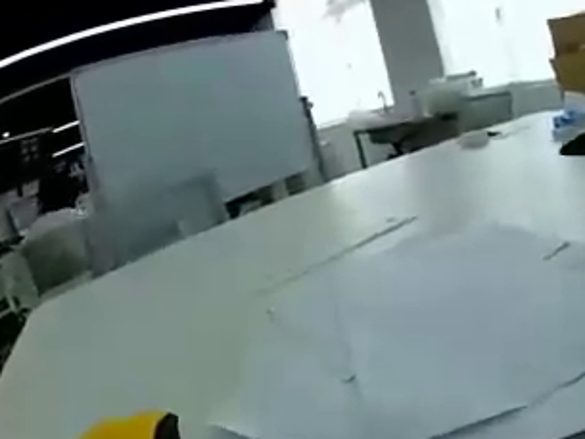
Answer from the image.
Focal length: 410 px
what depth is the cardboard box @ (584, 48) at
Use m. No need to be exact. 1.19 metres.
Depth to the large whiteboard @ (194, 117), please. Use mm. About 1361 millimetres.
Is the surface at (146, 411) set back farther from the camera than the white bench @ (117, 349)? No
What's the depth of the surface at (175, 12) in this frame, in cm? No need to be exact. Somewhere near 387 centimetres.
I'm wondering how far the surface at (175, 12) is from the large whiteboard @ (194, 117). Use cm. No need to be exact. Close to 329 centimetres.
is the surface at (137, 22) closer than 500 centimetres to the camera Yes
